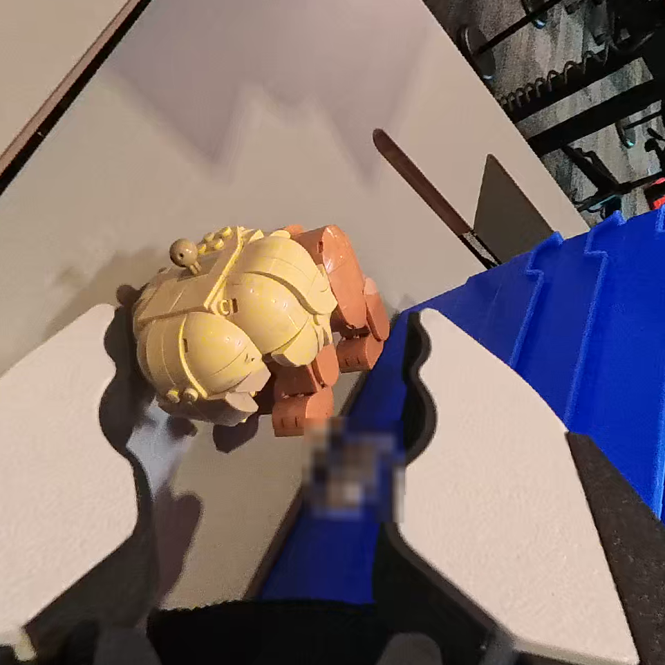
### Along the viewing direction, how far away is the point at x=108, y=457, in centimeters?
7.9 centimetres.

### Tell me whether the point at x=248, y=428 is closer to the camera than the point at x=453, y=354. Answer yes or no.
No.

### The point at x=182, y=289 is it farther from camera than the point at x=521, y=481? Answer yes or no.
Yes.

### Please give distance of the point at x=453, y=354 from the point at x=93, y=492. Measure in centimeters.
7.1 centimetres.

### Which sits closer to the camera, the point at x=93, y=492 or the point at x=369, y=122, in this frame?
The point at x=93, y=492.

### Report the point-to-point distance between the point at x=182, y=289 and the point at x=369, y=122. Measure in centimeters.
24.2 centimetres.

